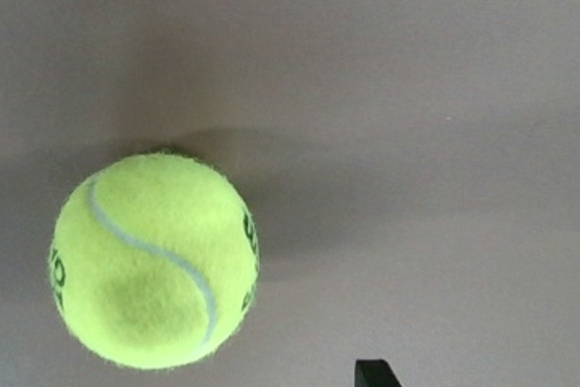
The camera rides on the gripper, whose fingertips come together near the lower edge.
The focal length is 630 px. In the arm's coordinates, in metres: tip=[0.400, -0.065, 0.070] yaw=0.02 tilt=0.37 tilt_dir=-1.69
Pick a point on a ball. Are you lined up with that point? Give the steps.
Ball: pixel (155, 260)
Going straight down, the gripper lands at: (177, 329)
Error right in the picture ≈ -0.006 m
Error up in the picture ≈ 0.019 m
Picture right, in the arm's axes = (cos(yaw), sin(yaw)) = (cos(0.02), sin(0.02)) = (1.000, 0.020)
Picture up, in the arm's axes = (-sin(yaw), cos(yaw)) = (-0.020, 1.000)
Move = error right × picture right + error up × picture up = -0.006 × (1.000, 0.020) + 0.019 × (-0.020, 1.000) = (-0.006, 0.019) m
New position = tip + move = (0.400, -0.065) + (-0.006, 0.019) = (0.394, -0.046) m
Distance to move = √((-0.006)² + 0.019²) = 0.01992 m
Lined up (within 0.02 m)? 0.01992 < 0.02, so yes
